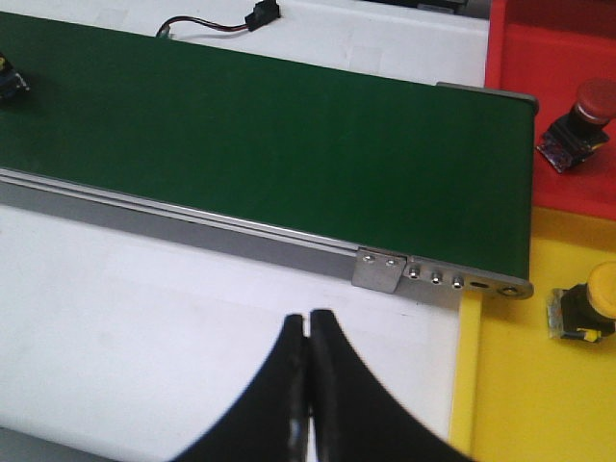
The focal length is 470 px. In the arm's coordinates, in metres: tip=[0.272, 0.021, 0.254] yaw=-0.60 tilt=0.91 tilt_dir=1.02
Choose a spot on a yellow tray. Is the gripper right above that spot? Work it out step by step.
Yellow tray: pixel (535, 399)
Spot straight below the gripper: (340, 449)
Offset right in the picture ≈ 0.137 m
Offset up in the picture ≈ 0.026 m
Picture right, in the arm's axes = (cos(yaw), sin(yaw)) = (cos(-0.60), sin(-0.60)) = (0.825, -0.565)
Picture up, in the arm's axes = (-sin(yaw), cos(yaw)) = (0.565, 0.825)
Move = offset right × picture right + offset up × picture up = 0.137 × (0.825, -0.565) + 0.026 × (0.565, 0.825) = (0.128, -0.056) m
Target = tip + move = (0.272, 0.021) + (0.128, -0.056) = (0.400, -0.035) m
Distance to move = √(0.128² + (-0.056)²) = 0.140 m
Lined up (within 0.02 m)? 0.140 ≥ 0.02, so no
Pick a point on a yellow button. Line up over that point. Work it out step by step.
Yellow button: pixel (602, 279)
Spot straight below the gripper: (340, 449)
Offset right in the picture ≈ 0.167 m
Offset up in the picture ≈ 0.082 m
Picture right, in the arm's axes = (cos(yaw), sin(yaw)) = (cos(-0.60), sin(-0.60)) = (0.825, -0.565)
Picture up, in the arm's axes = (-sin(yaw), cos(yaw)) = (0.565, 0.825)
Move = offset right × picture right + offset up × picture up = 0.167 × (0.825, -0.565) + 0.082 × (0.565, 0.825) = (0.184, -0.027) m
Target = tip + move = (0.272, 0.021) + (0.184, -0.027) = (0.456, -0.006) m
Distance to move = √(0.184² + (-0.027)²) = 0.186 m
Lined up before the move (within 0.02 m)? 0.186 ≥ 0.02, so no
